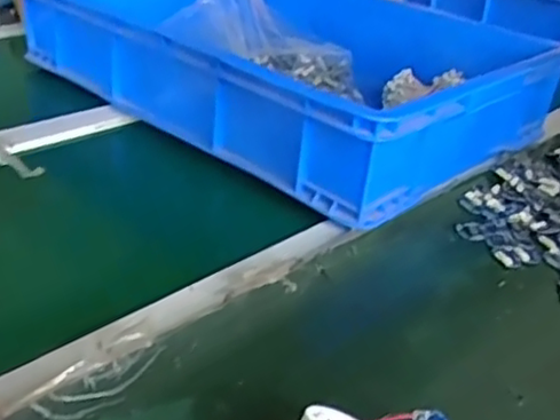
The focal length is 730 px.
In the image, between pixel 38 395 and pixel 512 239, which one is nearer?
pixel 38 395

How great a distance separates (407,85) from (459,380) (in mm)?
489

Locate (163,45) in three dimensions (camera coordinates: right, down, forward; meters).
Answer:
(-0.126, -0.179, 0.779)

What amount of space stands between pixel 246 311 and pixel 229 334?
0.03 m

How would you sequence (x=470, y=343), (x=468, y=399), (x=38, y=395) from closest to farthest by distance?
(x=38, y=395), (x=468, y=399), (x=470, y=343)

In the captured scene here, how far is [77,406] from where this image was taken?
44.9 cm

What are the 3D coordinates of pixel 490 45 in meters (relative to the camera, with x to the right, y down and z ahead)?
(0.267, -0.210, 0.927)

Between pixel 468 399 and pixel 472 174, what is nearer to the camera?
pixel 468 399

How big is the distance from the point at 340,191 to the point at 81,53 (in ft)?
1.35

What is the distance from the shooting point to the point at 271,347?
20.84 inches

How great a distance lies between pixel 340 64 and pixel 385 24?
0.389ft

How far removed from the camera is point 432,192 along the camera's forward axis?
2.486ft

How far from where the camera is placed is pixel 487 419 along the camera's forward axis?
1.637 feet

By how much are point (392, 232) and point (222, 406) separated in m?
0.27

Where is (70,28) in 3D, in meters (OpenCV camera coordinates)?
(-0.261, -0.227, 0.891)

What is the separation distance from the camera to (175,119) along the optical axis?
31.84 inches

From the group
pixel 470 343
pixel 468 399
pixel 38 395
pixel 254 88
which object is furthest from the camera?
pixel 254 88

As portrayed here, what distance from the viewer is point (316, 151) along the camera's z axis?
681 mm

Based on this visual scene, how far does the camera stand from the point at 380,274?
63.3 centimetres

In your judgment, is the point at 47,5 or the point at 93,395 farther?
the point at 47,5

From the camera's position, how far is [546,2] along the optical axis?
4.059ft

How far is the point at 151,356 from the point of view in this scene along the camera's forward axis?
49.1 cm

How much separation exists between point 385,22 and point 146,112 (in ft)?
1.24
